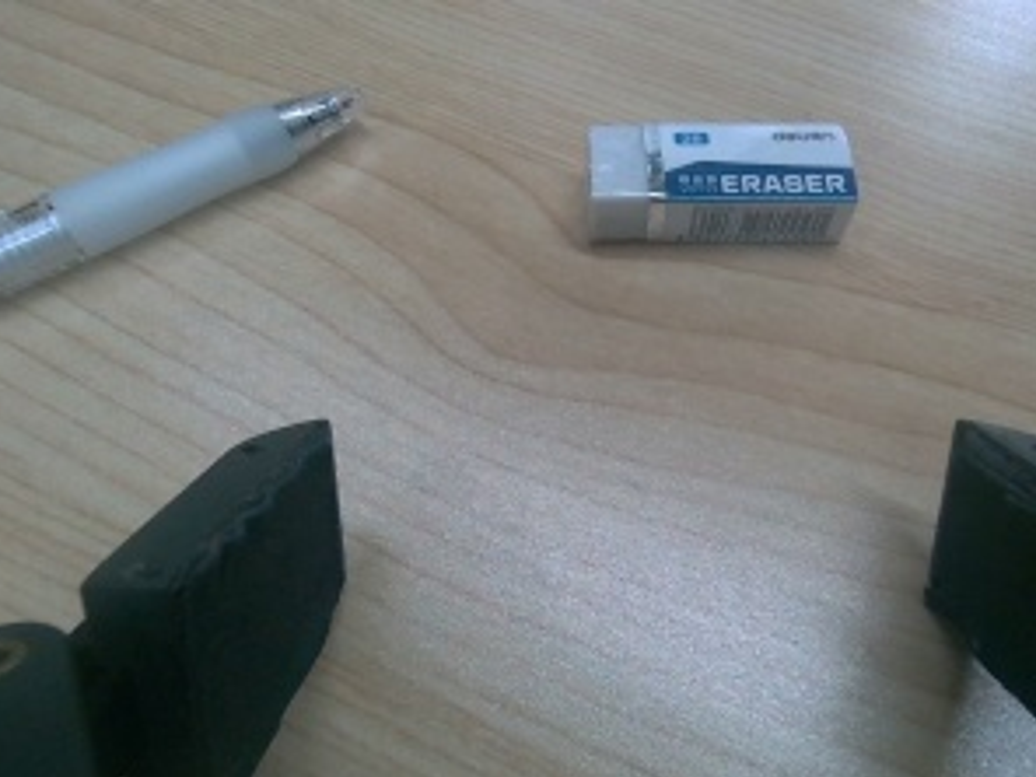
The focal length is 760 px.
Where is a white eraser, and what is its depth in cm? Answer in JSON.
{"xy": [694, 183], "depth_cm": 12.3}
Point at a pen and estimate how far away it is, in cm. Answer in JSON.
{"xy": [36, 239], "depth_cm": 12.1}
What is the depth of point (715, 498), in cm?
11.1
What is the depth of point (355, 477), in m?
0.11
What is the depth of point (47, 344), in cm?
12.2
